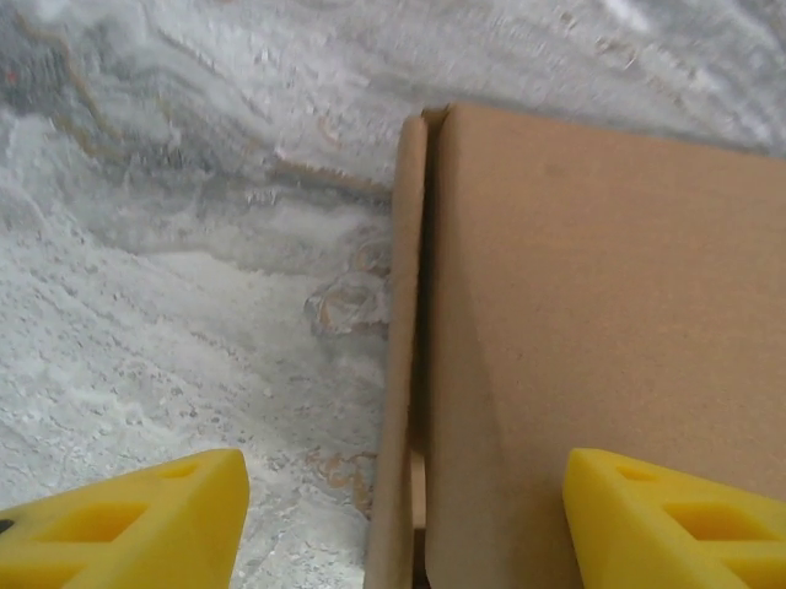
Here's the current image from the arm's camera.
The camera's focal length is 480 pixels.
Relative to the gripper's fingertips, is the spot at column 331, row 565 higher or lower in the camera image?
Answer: lower
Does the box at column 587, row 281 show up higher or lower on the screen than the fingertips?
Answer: higher
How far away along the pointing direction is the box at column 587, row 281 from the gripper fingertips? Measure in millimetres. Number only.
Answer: 52
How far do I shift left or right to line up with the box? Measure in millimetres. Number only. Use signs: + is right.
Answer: +50
